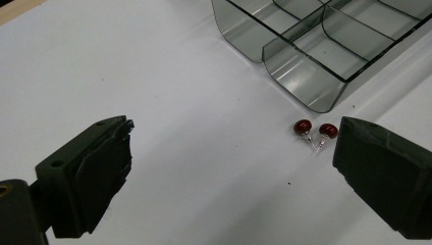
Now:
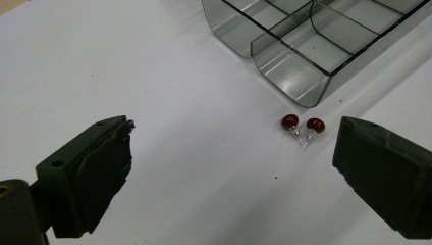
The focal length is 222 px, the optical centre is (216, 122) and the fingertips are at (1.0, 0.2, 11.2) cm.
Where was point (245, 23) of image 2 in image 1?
[255, 28]
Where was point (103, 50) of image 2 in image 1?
[112, 54]
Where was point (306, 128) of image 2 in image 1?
[319, 133]
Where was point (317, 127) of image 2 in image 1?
[330, 132]
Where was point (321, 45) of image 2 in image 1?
[332, 50]
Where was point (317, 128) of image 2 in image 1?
[330, 133]
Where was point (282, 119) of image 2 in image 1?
[295, 124]
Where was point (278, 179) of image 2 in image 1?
[290, 184]
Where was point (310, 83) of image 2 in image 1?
[323, 88]
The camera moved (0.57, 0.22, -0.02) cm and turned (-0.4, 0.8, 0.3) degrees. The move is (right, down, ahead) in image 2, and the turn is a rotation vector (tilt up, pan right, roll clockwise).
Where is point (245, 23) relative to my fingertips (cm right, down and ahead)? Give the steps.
In image 1: (255, 28)
Lens distortion: small
With the camera's turn undone = (255, 28) rotated by (0.4, -0.8, -0.3) degrees = (251, 26)
Parallax in x = 251 - 245 = 6 px, too small to triangulate
Estimated depth ≈ 14.5 cm
Right of the camera = (x - centre x) · depth / focal length = (245 - 216) · 14.5 / 222 = 1.9 cm
Down from the camera = (y - centre y) · depth / focal length = (23 - 122) · 14.5 / 222 = -6.5 cm
Offset = (right, down, depth) - fingertips = (1.9, -6.5, 14.5) - (1.0, 0.2, 11.2) = (0.9, -6.7, 3.3) cm
Between the fingers? no
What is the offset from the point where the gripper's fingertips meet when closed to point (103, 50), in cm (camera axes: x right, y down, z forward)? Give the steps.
In image 1: (112, 54)
Lens distortion: small
With the camera's turn undone = (112, 54) rotated by (0.4, -0.8, -0.3) degrees = (108, 52)
Parallax in x = 108 - 103 = 5 px, too small to triangulate
Estimated depth ≈ 21.4 cm
Right of the camera = (x - centre x) · depth / focal length = (103 - 216) · 21.4 / 222 = -10.9 cm
Down from the camera = (y - centre y) · depth / focal length = (50 - 122) · 21.4 / 222 = -6.9 cm
Offset = (right, down, depth) - fingertips = (-10.9, -6.9, 21.4) - (1.0, 0.2, 11.2) = (-11.9, -7.1, 10.2) cm
Between the fingers? no
